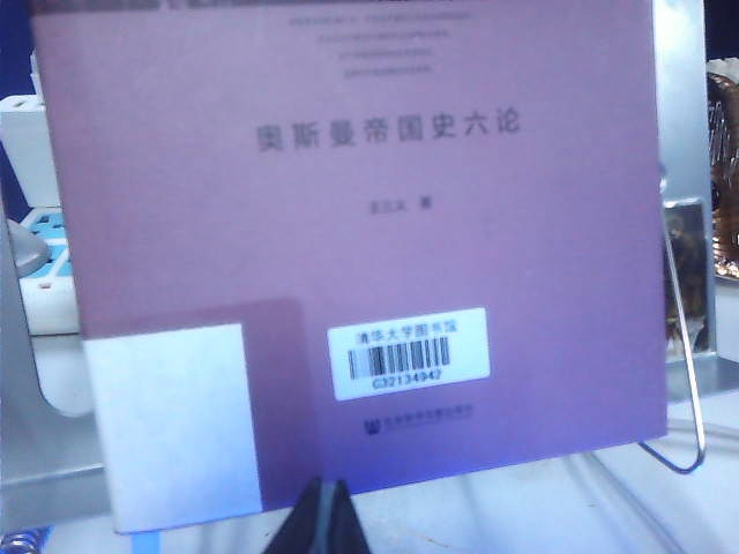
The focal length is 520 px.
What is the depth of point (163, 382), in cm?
11.9
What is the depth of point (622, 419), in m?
0.135
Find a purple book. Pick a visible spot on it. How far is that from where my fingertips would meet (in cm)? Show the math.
Where the fingertips would meet: at (328, 488), depth ≈ 9.5 cm
Purple book: at (346, 230), depth ≈ 12.3 cm
Forward = object depth − fingertip depth = 12.3 − 9.5 = 2.8 cm
Right of the fingertips ≈ 0.2 cm
Down from the fingertips ≈ -4.9 cm
Total distance = √(forward² + right² + down²) = √(2.8² + 0.2² + (-4.9)²) = 5.6 cm
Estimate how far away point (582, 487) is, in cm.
24.4
